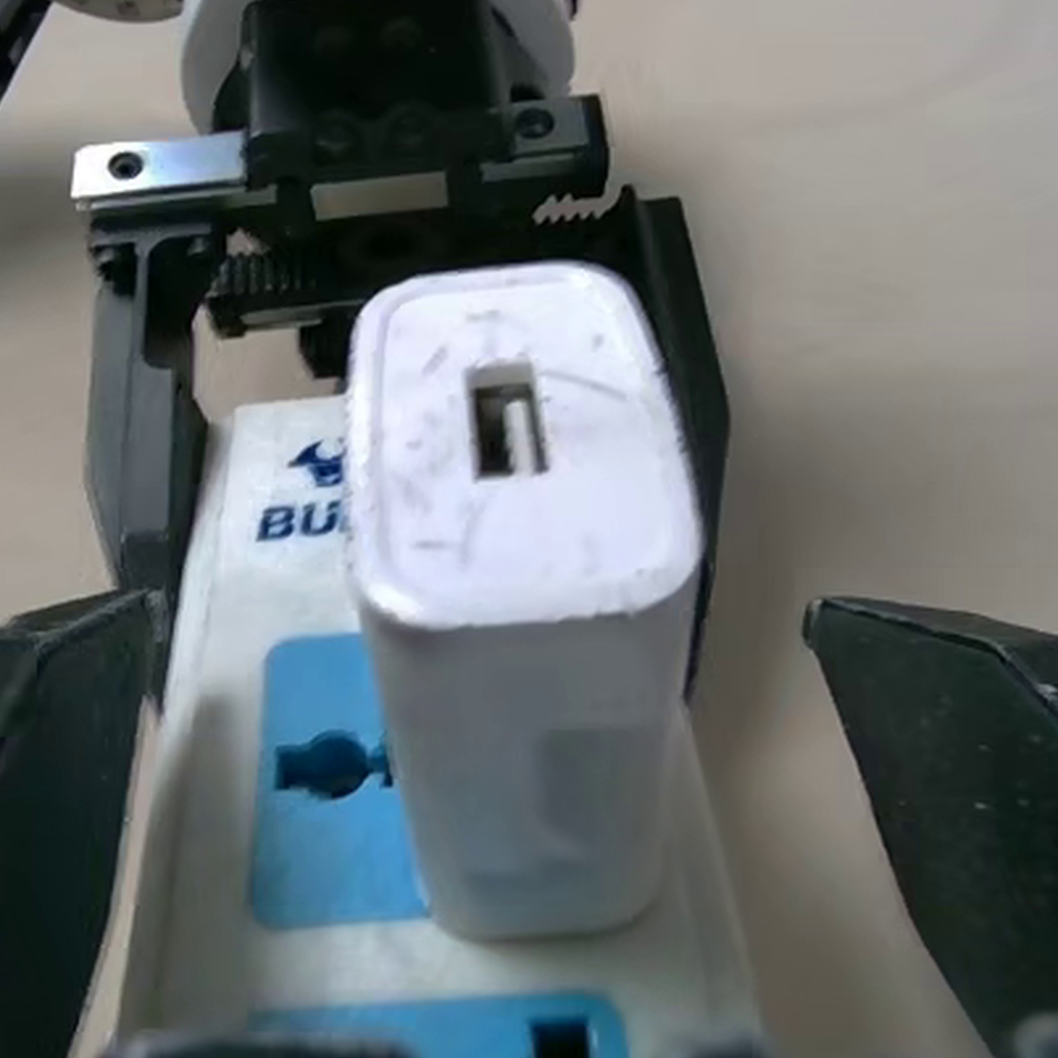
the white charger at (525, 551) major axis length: 6 centimetres
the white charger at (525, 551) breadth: 2 centimetres
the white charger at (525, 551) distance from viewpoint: 7 centimetres
